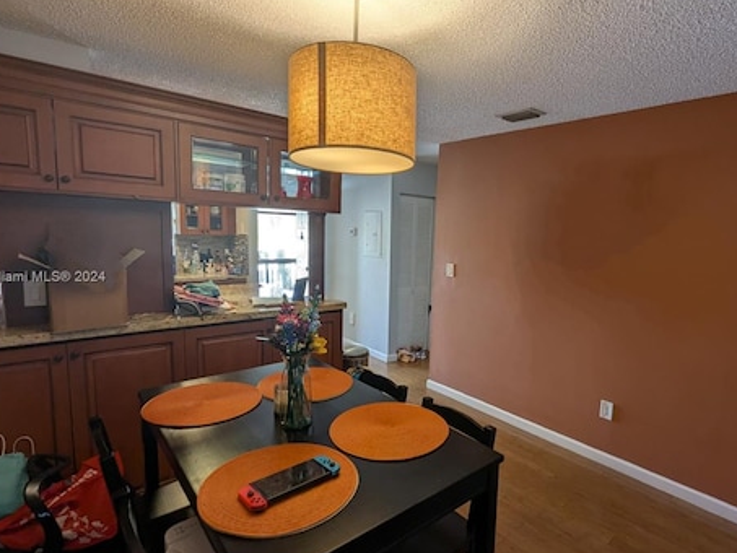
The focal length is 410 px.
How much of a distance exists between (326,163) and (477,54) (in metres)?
0.82

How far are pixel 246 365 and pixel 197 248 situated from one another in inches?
33.3

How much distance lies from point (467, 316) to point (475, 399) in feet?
2.30

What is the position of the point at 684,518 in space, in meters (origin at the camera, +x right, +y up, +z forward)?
(1.68, -1.28, 1.96)

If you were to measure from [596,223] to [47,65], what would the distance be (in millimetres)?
2955

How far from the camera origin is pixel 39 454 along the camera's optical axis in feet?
6.58

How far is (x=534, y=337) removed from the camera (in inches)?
113

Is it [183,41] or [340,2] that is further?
[183,41]

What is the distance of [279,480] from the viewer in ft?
3.71

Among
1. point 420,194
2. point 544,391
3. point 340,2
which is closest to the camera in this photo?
point 340,2

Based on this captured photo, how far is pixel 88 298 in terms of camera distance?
2.12 meters

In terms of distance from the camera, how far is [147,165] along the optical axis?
7.60ft

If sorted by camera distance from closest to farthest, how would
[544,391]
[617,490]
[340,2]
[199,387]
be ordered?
[340,2] → [199,387] → [617,490] → [544,391]

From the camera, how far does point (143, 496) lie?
1693 mm

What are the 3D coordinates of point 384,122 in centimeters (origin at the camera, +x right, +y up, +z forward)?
(6, 46, 122)

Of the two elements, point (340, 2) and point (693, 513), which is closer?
point (340, 2)

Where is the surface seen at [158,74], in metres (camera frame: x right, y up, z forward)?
(-1.04, 1.02, 2.22)

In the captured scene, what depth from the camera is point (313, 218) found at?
3070 mm

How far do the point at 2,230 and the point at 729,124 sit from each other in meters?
3.66

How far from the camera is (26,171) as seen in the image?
2028 mm

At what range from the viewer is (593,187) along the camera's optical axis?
2458 millimetres

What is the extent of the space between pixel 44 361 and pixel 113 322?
0.29 m

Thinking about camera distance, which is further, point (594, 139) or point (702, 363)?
point (594, 139)
